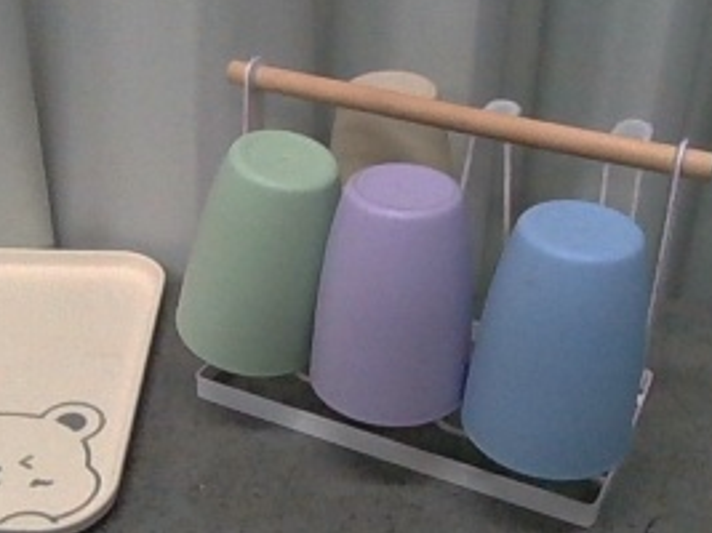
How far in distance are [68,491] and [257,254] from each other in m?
0.16

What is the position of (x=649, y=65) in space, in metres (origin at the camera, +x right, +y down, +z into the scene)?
(0.177, -0.122, 0.660)

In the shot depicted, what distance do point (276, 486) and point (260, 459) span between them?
2.2 cm

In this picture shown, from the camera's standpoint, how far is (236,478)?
54.6cm

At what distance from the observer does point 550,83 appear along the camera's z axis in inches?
27.94

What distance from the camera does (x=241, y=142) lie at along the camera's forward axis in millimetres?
510

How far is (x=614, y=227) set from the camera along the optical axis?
455 mm

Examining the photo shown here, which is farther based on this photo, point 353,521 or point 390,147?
point 390,147

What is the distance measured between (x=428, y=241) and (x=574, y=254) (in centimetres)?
6.3

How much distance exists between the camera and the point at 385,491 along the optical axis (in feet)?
1.79

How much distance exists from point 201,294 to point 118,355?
0.13 meters

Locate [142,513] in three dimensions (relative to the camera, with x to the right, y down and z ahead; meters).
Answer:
(-0.107, 0.123, 0.520)

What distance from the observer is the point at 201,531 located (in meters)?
0.51

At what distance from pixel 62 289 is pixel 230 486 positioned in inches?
8.98

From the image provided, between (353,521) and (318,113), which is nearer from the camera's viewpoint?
(353,521)

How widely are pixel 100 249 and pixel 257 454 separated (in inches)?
9.44

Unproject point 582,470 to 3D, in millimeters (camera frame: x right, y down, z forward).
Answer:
(99, 90, 473)

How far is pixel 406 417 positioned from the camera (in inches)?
19.70

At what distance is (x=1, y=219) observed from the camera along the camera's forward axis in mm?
710

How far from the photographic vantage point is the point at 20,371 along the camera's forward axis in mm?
613
